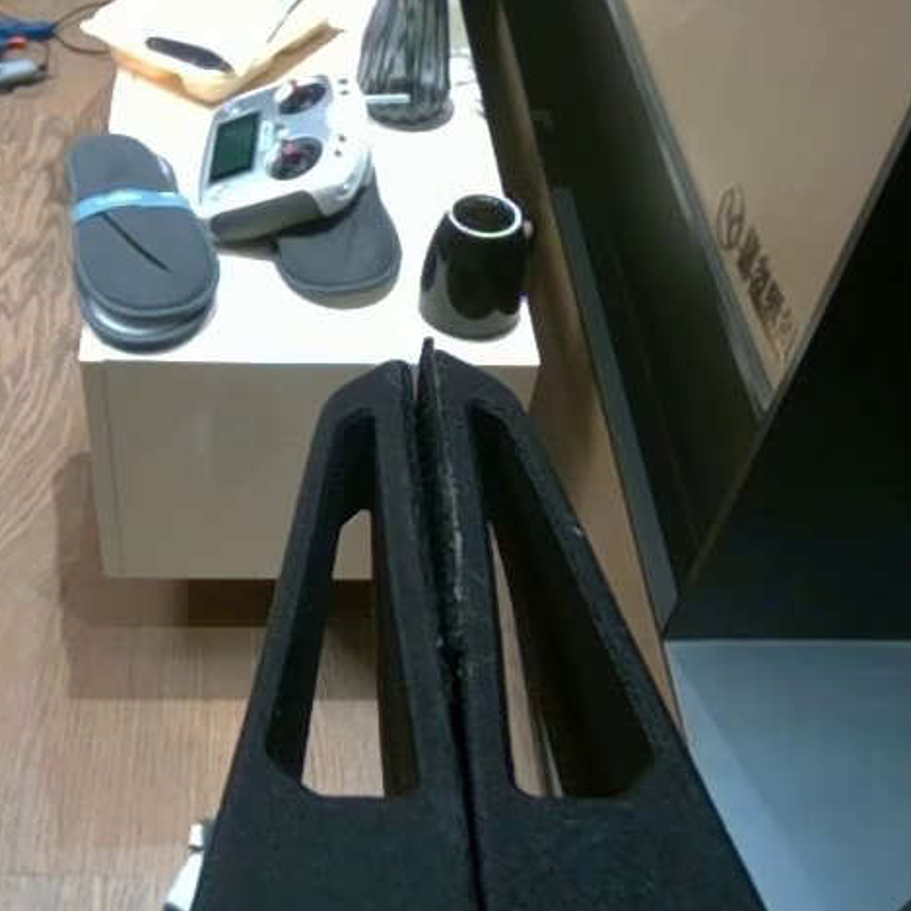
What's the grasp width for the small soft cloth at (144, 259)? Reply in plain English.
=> The breadth of the small soft cloth at (144, 259) is about 11.4 centimetres.
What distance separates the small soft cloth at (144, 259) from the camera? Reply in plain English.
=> The small soft cloth at (144, 259) has a depth from the camera of 103.8 centimetres.
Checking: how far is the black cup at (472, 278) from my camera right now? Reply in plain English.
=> The depth of the black cup at (472, 278) is 102.8 centimetres.
